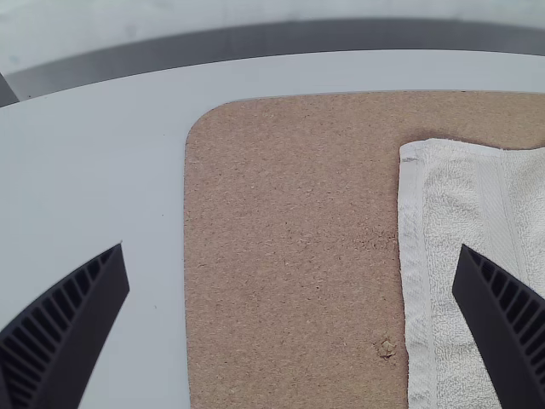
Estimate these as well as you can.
The spot at [250, 365] — depth? Use a full sentence.
The camera sees the spot at [250, 365] at a depth of 27 centimeters.
Who is nearer to the camera, the spot at [209, 143] or the spot at [25, 34]? Use a full sentence.
Looking at the spot at [209, 143] and the spot at [25, 34], what sits nearer the lens is the spot at [209, 143].
is the spot at [473, 116] further away than 65 centimeters from cam
No.
Is the camera more than 59 centimeters away from the spot at [319, 133]?
No.
Please compute the straight-line distance between the spot at [240, 179] and the spot at [209, 143]. Use a full sentence.
The distance from the spot at [240, 179] to the spot at [209, 143] is 4 centimeters.
